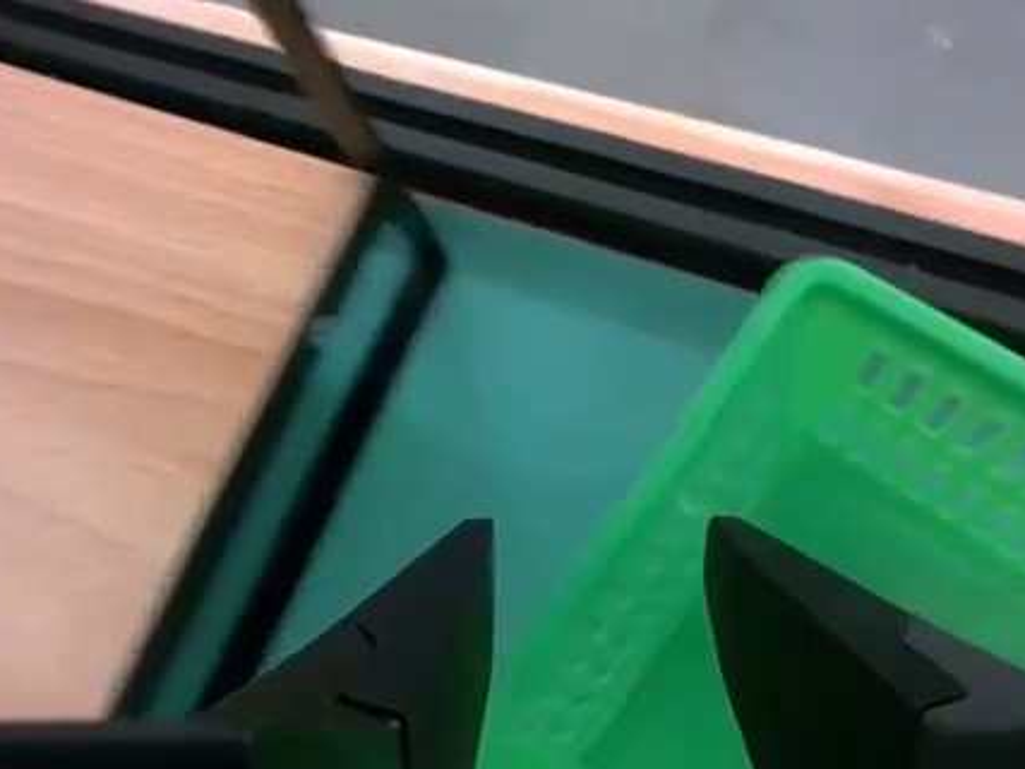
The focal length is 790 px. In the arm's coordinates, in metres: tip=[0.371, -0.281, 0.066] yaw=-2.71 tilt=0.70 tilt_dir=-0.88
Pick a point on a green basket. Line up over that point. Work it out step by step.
Green basket: pixel (934, 553)
Going straight down, the gripper lands at: (647, 588)
Error right in the picture ≈ 0.056 m
Error up in the picture ≈ 0.009 m
Picture right, in the arm's axes = (cos(yaw), sin(yaw)) = (cos(-2.71), sin(-2.71)) = (-0.908, -0.418)
Picture up, in the arm's axes = (-sin(yaw), cos(yaw)) = (0.418, -0.908)
Move = error right × picture right + error up × picture up = 0.056 × (-0.908, -0.418) + 0.009 × (0.418, -0.908) = (-0.047, -0.032) m
New position = tip + move = (0.371, -0.281) + (-0.047, -0.032) = (0.324, -0.313) m
Distance to move = √((-0.047)² + (-0.032)²) = 0.057 m
Lined up before the move (within 0.02 m)? 0.057 ≥ 0.02, so no
